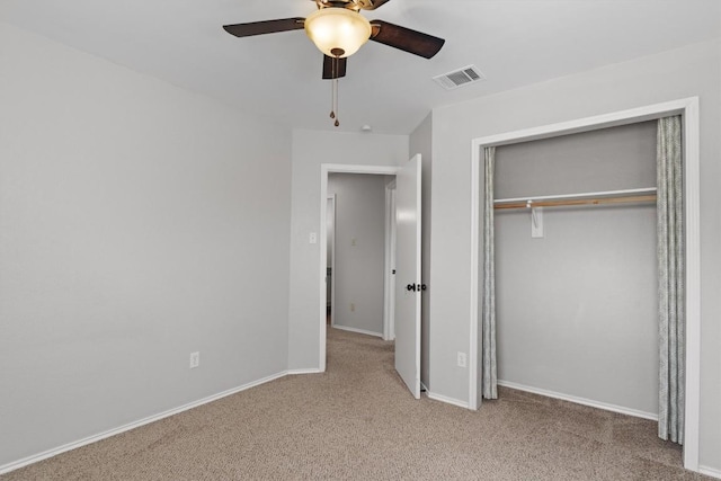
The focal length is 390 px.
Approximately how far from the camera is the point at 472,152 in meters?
3.03

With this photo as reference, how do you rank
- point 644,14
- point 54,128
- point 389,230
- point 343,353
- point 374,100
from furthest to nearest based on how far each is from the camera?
1. point 389,230
2. point 343,353
3. point 374,100
4. point 54,128
5. point 644,14

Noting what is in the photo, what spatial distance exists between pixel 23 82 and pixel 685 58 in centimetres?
374

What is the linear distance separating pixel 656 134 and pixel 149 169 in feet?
11.6

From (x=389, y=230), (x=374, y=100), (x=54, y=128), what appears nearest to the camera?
(x=54, y=128)

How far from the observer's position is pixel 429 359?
326 cm

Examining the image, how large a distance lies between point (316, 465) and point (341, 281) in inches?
146

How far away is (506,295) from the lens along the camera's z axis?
3494 millimetres

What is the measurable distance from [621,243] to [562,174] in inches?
27.0

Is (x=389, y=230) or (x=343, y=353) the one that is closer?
(x=343, y=353)

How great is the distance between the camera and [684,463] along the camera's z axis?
86.4 inches

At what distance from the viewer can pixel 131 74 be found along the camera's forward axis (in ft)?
8.68

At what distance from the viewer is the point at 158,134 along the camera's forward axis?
281cm

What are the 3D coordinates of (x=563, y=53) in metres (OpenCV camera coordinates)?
(1.21, -1.11, 2.33)

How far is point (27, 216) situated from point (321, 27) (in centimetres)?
198

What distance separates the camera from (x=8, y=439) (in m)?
2.11

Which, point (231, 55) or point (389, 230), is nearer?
point (231, 55)

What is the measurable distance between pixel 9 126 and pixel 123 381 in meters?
1.65

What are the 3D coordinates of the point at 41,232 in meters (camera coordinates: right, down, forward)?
(-1.83, -0.05, 2.24)

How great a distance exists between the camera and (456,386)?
10.1 ft

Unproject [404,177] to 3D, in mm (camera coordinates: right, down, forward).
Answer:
(403, -572, 3557)

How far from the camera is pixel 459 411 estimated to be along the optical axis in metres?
2.93

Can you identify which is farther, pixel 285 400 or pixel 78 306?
pixel 285 400
